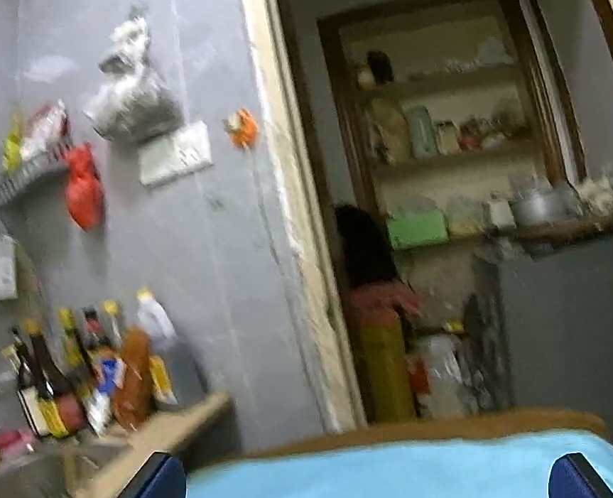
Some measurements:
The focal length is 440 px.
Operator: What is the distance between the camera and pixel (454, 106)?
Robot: approx. 197.3 cm
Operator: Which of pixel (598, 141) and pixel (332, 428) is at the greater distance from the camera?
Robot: pixel (598, 141)
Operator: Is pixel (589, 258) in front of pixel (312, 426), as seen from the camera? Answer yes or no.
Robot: no
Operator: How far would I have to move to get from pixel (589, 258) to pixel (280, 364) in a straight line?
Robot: approx. 81.7 cm
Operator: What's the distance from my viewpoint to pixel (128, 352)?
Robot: approx. 81.4 cm
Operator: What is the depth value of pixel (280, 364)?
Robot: approx. 83.9 cm
